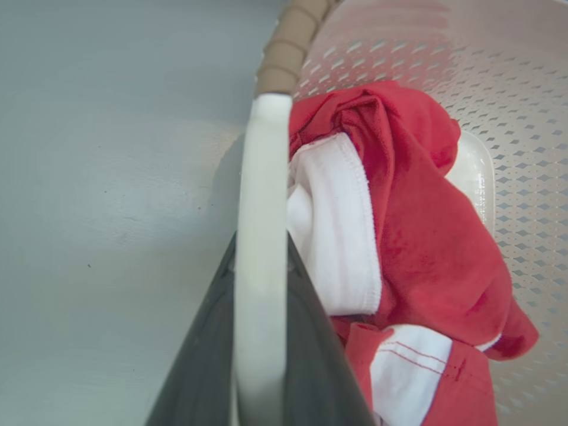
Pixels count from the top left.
<question>Q: distance between the spot at (x=480, y=235) and the spot at (x=483, y=259) in centimetres? Just the number.</question>
<answer>1.0</answer>
<question>Q: distance between the spot at (x=31, y=225) and the spot at (x=29, y=171) in centimetres? Just the number.</question>
<answer>4.0</answer>
<question>Q: distance between the spot at (x=66, y=177) and the spot at (x=542, y=207) in centimetres? Just the number.</question>
<answer>37.6</answer>
<question>Along the viewing direction, how far away is the spot at (x=483, y=259) in centimetres? Just the number.</question>
<answer>12.4</answer>
<question>Who is nearer to the camera, the spot at (x=542, y=207) or the spot at (x=66, y=177)?</question>
<answer>spot at (x=66, y=177)</answer>
<question>whats closer to the camera the spot at (x=29, y=171) or the spot at (x=480, y=235)</question>
<answer>spot at (x=480, y=235)</answer>
<question>Give me the range from the camera to the spot at (x=31, y=225). (in centimetres) Just the number.</question>
<answer>18.7</answer>
